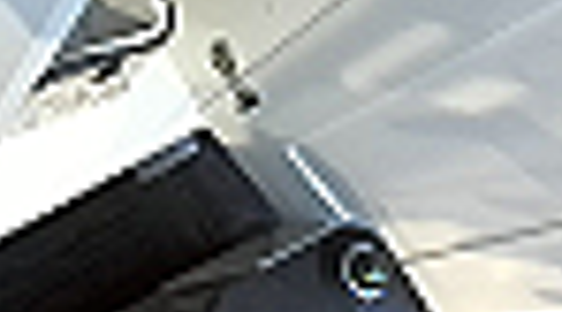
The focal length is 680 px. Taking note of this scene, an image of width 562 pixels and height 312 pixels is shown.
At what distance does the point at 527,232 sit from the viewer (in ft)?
2.35

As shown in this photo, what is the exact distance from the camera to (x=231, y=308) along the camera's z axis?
647 millimetres

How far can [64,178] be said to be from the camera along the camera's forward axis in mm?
794

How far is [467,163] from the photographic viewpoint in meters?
0.71

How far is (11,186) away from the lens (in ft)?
2.47

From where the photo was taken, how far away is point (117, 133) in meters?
0.85

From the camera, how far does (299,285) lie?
0.69 m

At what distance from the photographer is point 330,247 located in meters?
0.72

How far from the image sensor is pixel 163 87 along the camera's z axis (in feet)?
2.97
